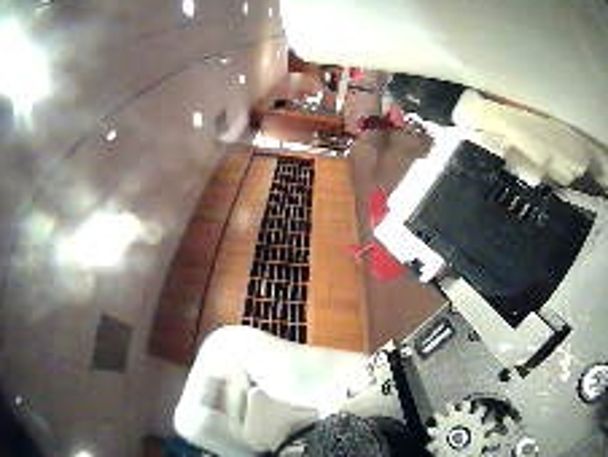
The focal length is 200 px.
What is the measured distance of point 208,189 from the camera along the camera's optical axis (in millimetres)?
3688

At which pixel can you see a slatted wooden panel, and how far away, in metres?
[281, 251], 3.218 metres

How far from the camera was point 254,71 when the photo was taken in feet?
13.434

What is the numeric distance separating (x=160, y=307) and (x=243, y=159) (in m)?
3.213

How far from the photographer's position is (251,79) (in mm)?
4149

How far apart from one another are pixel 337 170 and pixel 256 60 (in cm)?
333.9

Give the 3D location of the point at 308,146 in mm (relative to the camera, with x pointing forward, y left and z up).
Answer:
(4834, -67, 2020)

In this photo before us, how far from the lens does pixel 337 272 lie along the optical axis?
3041mm

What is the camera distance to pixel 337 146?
4.548m

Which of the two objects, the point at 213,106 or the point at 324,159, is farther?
the point at 324,159

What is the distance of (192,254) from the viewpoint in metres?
2.944

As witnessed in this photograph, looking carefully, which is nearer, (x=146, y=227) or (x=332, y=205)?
(x=146, y=227)

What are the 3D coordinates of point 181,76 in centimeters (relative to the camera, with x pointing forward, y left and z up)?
(206.7, 169.0, 194.6)

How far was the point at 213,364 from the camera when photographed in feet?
0.756

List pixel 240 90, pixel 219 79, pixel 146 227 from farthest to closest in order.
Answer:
pixel 240 90 > pixel 219 79 > pixel 146 227

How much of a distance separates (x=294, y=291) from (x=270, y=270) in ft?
1.576

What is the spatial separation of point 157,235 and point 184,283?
2.494ft

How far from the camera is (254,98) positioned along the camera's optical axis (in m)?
4.625
